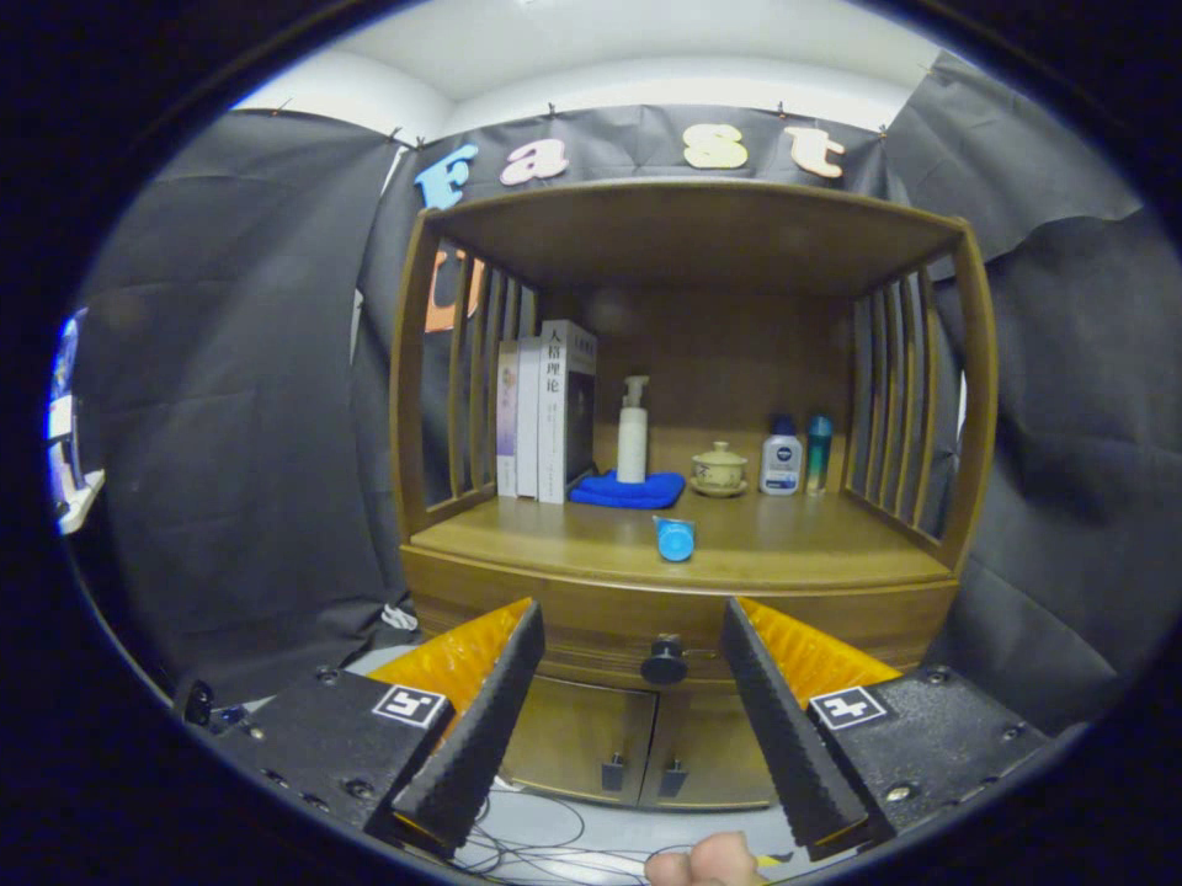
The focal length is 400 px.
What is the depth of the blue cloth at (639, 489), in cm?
52.7
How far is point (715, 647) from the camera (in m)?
0.285
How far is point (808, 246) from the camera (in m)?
0.369
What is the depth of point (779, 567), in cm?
32.0
